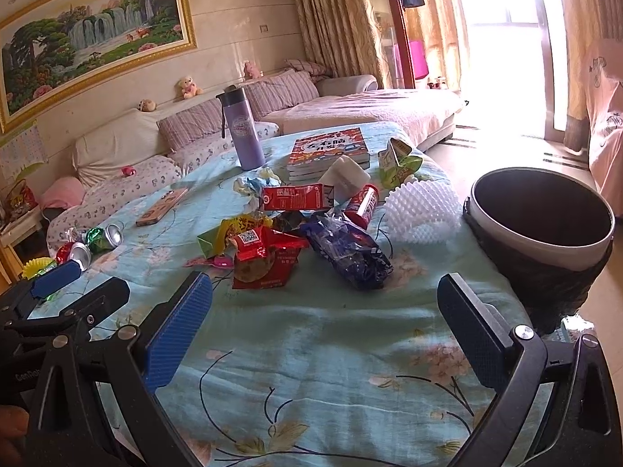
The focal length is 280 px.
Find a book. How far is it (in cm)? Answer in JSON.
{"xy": [313, 154], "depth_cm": 54.2}
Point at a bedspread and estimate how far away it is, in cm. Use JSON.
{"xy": [315, 372], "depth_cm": 17.4}
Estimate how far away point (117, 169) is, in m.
1.602
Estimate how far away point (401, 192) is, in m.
0.291
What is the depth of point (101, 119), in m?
1.627
